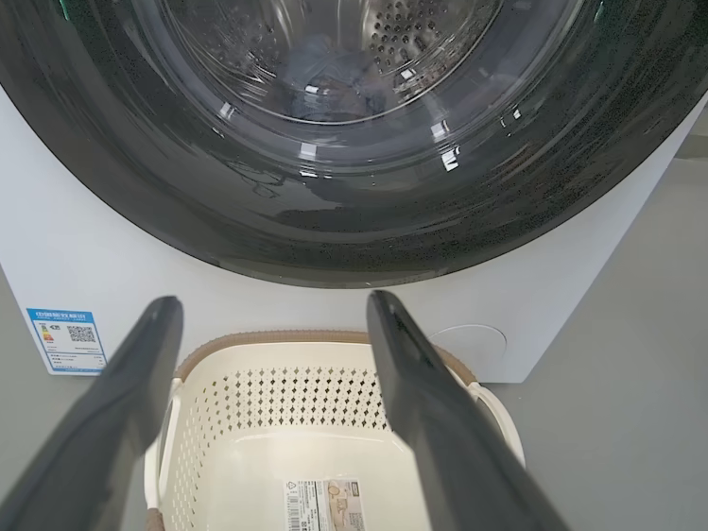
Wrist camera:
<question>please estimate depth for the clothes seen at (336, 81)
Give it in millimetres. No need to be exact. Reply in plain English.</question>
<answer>The scene depth at the clothes seen at (336, 81) is 323mm.</answer>
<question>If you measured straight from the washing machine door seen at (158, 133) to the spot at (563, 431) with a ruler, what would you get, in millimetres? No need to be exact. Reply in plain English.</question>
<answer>Measured point to point, the washing machine door seen at (158, 133) and the spot at (563, 431) are 533mm apart.</answer>
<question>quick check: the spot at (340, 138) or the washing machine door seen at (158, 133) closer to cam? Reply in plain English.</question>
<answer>Comparing the spot at (340, 138) and the washing machine door seen at (158, 133), the smaller distance from the camera belongs to the washing machine door seen at (158, 133).</answer>
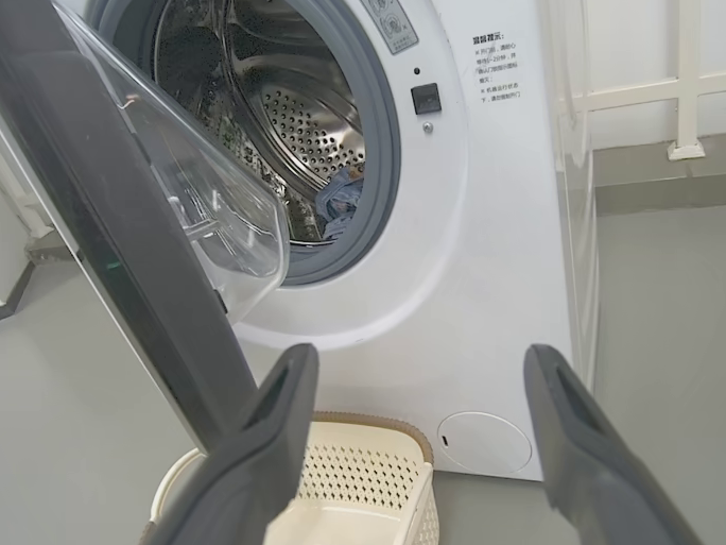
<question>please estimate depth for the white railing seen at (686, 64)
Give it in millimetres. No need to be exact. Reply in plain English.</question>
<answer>The scene depth at the white railing seen at (686, 64) is 877mm.</answer>
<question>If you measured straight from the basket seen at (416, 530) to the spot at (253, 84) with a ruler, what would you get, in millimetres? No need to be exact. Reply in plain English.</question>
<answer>Measured point to point, the basket seen at (416, 530) and the spot at (253, 84) are 605mm apart.</answer>
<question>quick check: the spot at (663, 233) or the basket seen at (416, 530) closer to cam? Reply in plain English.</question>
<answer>Comparing the spot at (663, 233) and the basket seen at (416, 530), the smaller distance from the camera belongs to the basket seen at (416, 530).</answer>
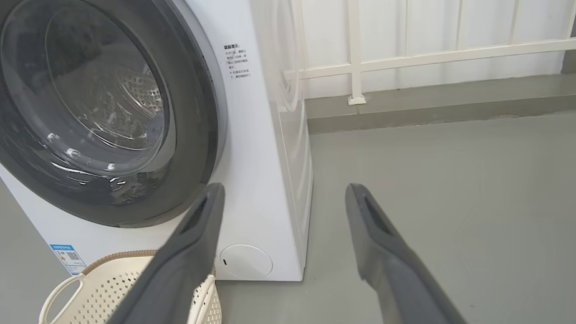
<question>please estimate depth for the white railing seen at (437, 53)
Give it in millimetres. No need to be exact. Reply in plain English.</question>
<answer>The scene depth at the white railing seen at (437, 53) is 1049mm.</answer>
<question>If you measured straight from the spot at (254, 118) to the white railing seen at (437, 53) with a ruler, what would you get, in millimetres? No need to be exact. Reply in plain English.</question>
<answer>Measured point to point, the spot at (254, 118) and the white railing seen at (437, 53) are 895mm apart.</answer>
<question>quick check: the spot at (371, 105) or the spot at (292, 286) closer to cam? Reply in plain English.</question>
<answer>Comparing the spot at (371, 105) and the spot at (292, 286), the smaller distance from the camera belongs to the spot at (292, 286).</answer>
